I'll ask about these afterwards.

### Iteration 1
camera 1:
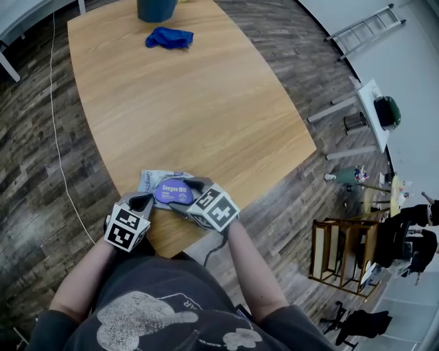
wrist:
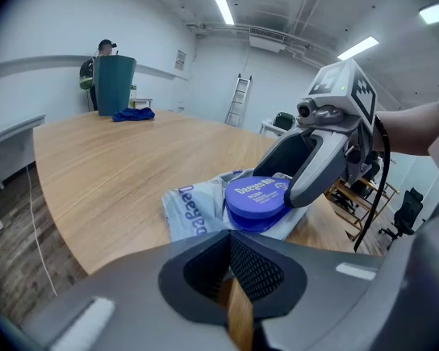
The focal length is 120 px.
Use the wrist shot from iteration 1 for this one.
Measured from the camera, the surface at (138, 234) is 0.3 ft away.

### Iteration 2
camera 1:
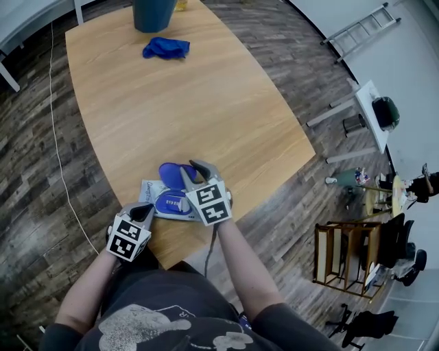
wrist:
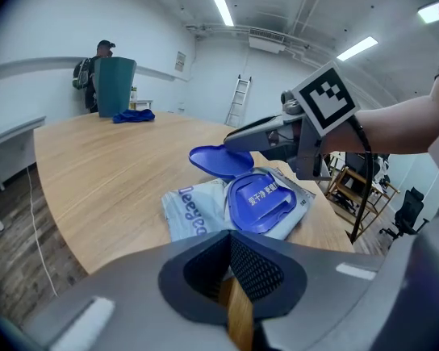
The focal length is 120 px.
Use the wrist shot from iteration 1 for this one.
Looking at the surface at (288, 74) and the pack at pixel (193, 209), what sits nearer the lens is the pack at pixel (193, 209).
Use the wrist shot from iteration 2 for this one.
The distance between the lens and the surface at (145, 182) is 0.5 ft.
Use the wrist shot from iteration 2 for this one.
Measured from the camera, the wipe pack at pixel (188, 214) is 0.4 ft away.
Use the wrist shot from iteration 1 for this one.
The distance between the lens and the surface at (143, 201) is 0.4 ft.
